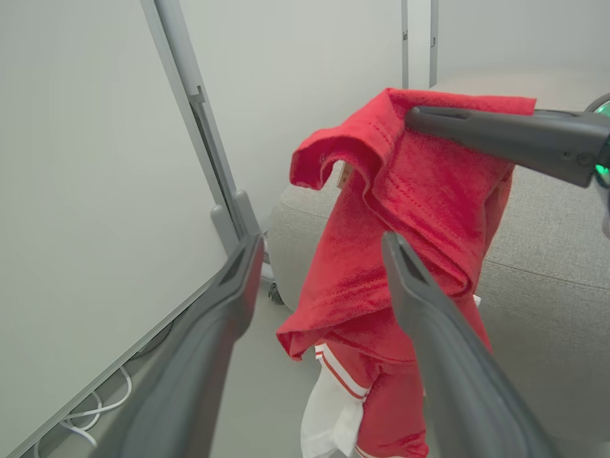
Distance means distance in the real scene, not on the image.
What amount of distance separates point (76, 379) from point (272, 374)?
359 millimetres

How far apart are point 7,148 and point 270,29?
0.592 metres

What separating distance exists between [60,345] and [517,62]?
148.9 cm

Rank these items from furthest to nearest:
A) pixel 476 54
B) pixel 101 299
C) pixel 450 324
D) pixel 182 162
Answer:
pixel 476 54 → pixel 182 162 → pixel 101 299 → pixel 450 324

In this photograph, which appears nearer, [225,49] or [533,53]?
[225,49]

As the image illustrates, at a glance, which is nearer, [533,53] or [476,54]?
[533,53]

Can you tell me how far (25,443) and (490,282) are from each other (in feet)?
2.561

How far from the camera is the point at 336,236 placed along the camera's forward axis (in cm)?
17.1

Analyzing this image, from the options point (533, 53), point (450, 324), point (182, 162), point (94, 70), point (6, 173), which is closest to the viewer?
point (450, 324)

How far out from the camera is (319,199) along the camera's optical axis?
0.484 meters

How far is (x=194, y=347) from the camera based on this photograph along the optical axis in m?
0.069

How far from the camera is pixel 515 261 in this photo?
308 mm

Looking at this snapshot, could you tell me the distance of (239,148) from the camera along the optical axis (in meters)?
0.781

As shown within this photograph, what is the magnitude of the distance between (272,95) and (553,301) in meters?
0.759

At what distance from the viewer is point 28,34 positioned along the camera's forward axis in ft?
1.438

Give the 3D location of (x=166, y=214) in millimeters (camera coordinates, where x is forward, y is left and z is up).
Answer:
(667, 288, 32)

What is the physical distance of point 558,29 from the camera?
34.34 inches

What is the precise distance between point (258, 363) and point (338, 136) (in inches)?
25.27

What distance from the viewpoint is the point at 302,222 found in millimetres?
486

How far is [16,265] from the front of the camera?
0.491m

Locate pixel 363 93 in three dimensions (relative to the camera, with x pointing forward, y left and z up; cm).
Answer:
(114.5, -22.2, 51.8)

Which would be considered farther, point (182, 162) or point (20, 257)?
point (182, 162)

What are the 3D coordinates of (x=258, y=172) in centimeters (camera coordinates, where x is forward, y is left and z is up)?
(85.1, 12.4, 15.4)
